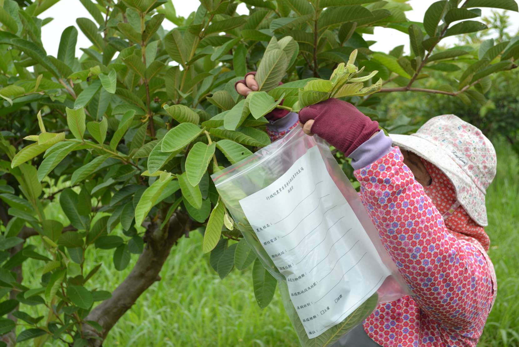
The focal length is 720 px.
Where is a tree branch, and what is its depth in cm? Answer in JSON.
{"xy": [137, 277], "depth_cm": 159.7}
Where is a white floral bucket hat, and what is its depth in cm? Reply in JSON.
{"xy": [456, 158], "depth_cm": 128.8}
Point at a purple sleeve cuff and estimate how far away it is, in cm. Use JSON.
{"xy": [371, 150], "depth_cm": 105.7}
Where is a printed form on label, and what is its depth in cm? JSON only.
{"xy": [315, 243], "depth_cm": 107.1}
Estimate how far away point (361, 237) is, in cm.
113.3
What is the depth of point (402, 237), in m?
1.09
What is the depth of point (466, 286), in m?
1.17
